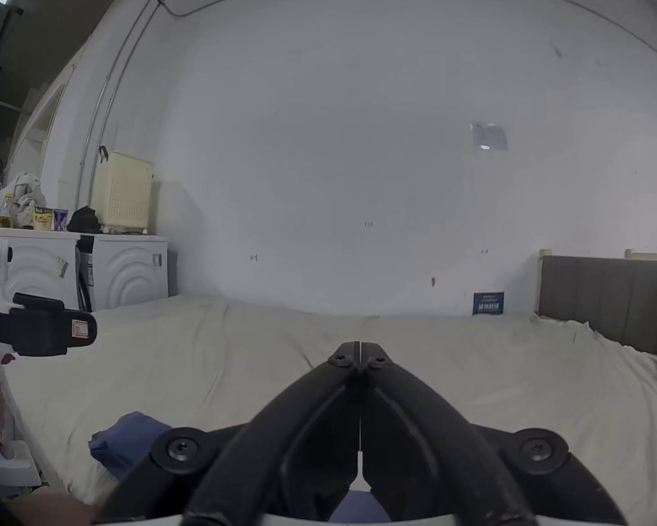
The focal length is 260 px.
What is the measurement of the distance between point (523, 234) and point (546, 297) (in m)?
0.367

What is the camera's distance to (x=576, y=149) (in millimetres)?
942

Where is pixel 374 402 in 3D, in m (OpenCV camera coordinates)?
(0.015, 0.051, 0.084)

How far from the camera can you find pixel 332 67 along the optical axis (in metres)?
1.263

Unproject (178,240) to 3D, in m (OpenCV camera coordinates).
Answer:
(-1.032, -0.124, 1.574)

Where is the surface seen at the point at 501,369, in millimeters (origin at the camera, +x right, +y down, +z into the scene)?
(460, 312, 560)

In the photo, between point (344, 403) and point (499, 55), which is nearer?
point (344, 403)

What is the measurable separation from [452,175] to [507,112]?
574 millimetres

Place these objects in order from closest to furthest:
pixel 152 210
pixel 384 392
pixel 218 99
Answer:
pixel 384 392
pixel 218 99
pixel 152 210

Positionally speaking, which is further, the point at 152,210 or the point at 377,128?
the point at 152,210

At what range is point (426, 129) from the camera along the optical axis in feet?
3.849

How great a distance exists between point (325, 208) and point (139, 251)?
109.2cm

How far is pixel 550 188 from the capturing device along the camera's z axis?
3.357 ft

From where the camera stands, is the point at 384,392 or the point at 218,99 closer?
the point at 384,392

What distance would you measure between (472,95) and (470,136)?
0.279 metres

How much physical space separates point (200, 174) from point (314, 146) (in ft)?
2.631

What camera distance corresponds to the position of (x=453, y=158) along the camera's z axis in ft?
3.779

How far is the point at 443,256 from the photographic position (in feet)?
3.937

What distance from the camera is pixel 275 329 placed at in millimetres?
964

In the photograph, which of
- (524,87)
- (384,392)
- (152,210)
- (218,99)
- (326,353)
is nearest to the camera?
(384,392)

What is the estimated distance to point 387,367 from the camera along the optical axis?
0.091 meters

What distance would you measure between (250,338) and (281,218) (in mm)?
728

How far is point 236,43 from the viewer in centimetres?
141.3
